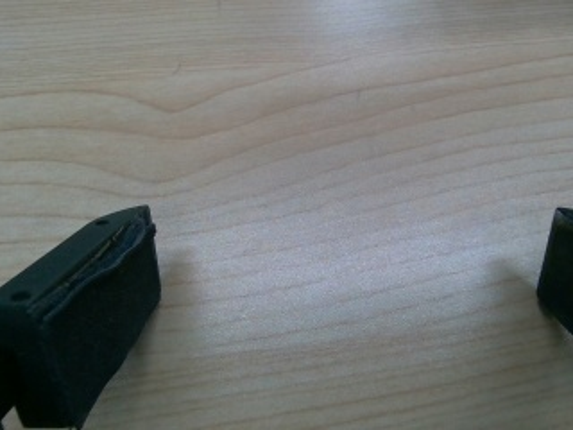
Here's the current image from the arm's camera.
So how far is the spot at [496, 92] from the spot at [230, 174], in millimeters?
90 mm
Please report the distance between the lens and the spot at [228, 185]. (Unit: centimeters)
11.5 cm
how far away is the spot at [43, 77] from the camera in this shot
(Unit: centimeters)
13.6 cm
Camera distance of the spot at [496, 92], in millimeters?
123 mm
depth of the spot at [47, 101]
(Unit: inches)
5.2 in
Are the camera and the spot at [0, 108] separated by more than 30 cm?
no
